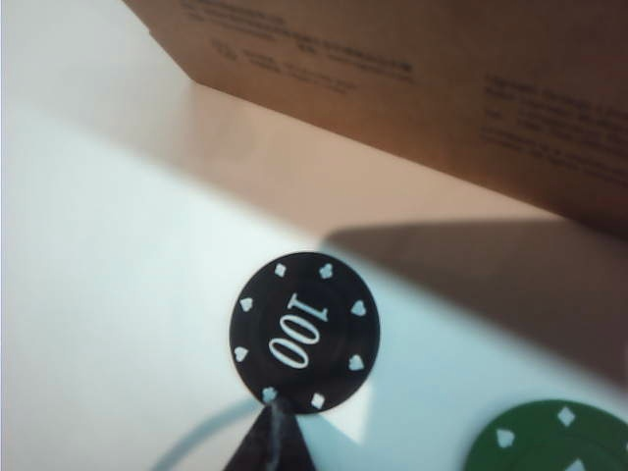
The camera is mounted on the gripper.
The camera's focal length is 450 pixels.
Figure out the distance from the fingertips to the box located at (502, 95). (in centimeters) Round it. Don't use digits.
Answer: seven centimetres
Determine if the end effector, advanced 2.7 centimetres along its pointing direction, would still be short of the chip located at (304, 331).
Answer: no
